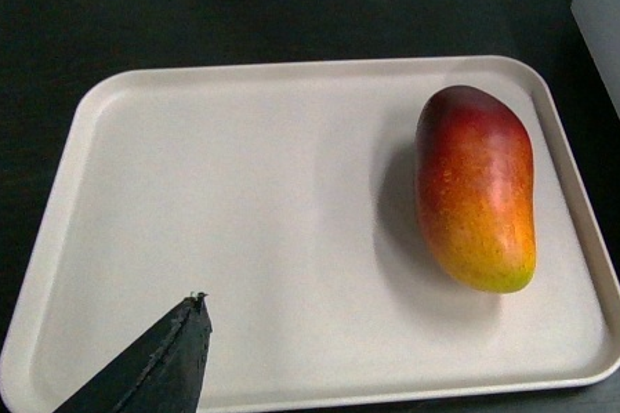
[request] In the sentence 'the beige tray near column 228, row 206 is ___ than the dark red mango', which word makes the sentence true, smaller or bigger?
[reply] bigger
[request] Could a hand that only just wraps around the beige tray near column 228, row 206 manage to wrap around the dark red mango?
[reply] yes
